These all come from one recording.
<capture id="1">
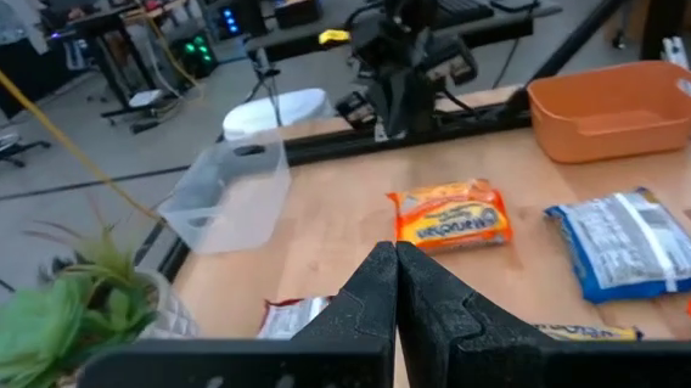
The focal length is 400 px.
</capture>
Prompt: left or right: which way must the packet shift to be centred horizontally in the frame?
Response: left

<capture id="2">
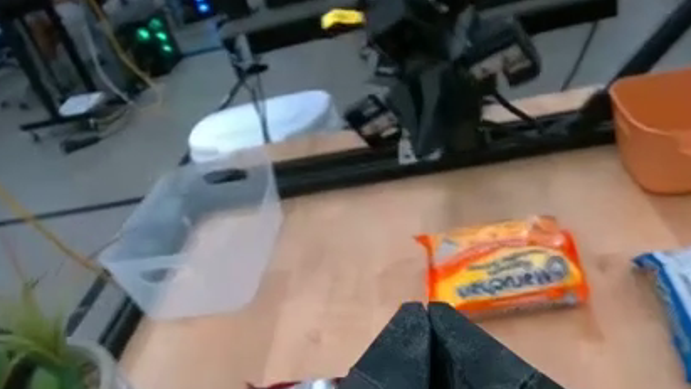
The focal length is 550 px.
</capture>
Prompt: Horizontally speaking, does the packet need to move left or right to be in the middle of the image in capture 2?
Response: left

